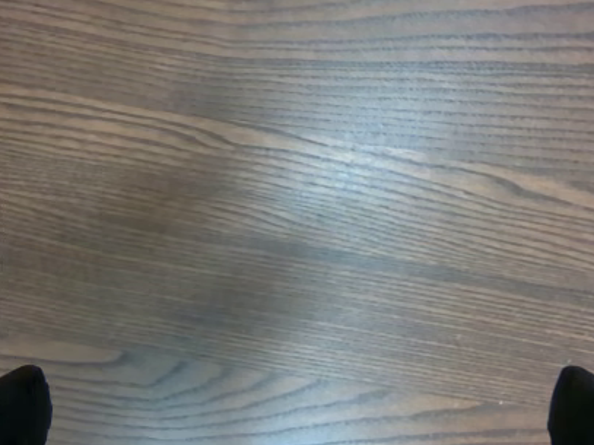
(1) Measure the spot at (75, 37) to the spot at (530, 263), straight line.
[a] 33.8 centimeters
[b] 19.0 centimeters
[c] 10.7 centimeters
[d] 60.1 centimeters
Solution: a
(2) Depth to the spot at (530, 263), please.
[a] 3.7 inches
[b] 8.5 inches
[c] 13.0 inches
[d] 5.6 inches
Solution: c
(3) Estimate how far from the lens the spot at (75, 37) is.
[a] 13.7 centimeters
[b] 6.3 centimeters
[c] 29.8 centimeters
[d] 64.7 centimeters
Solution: c
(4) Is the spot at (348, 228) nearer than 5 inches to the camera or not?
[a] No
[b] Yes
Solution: a
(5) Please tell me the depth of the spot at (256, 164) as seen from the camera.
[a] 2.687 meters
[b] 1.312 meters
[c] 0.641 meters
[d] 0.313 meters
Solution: d
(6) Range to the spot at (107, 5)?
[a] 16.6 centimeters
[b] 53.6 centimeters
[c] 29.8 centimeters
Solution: c
